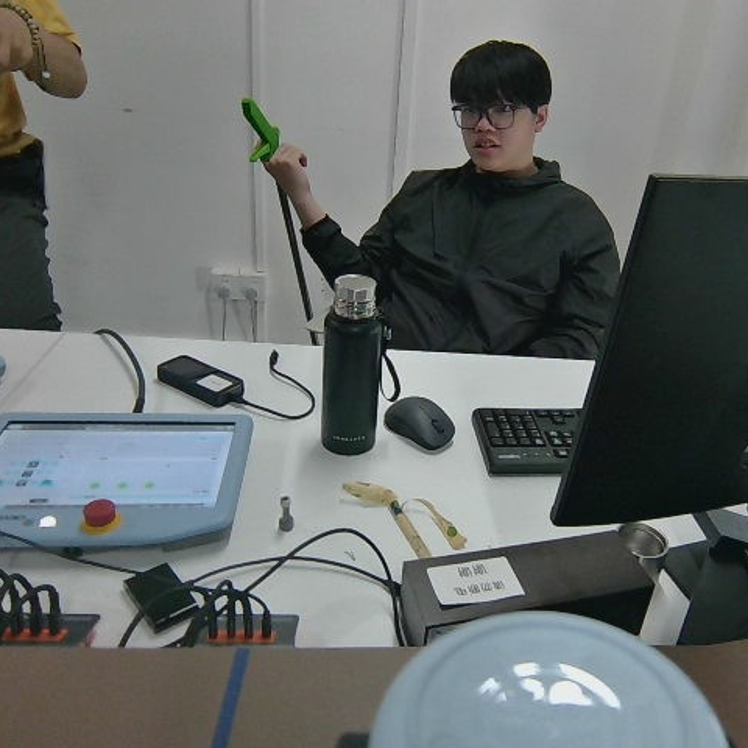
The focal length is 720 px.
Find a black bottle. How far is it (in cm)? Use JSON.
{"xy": [352, 328], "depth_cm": 83.9}
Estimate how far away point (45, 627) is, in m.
0.60
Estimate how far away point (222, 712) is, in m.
0.48
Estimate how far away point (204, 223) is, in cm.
225.0
